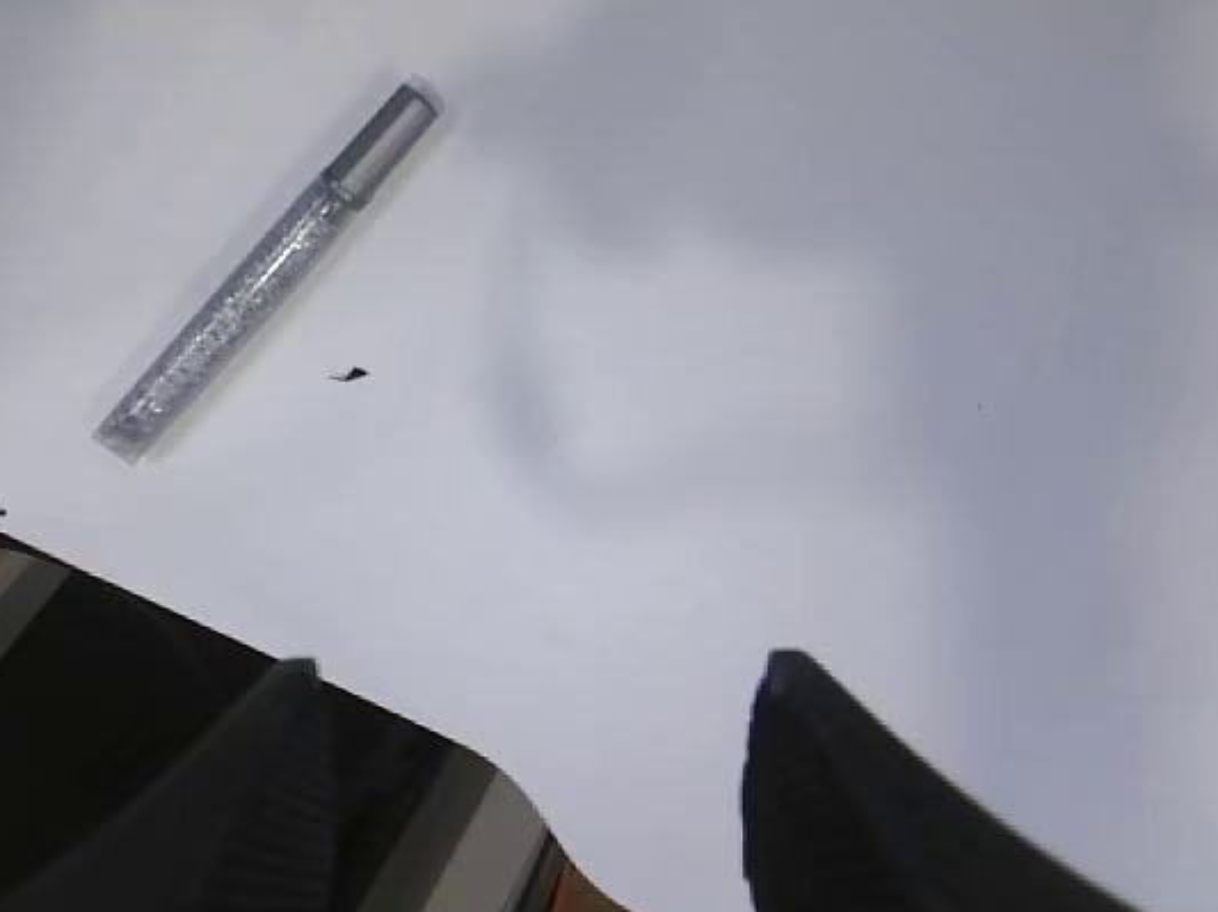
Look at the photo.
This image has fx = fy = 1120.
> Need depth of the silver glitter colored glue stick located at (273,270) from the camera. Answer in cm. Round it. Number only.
30
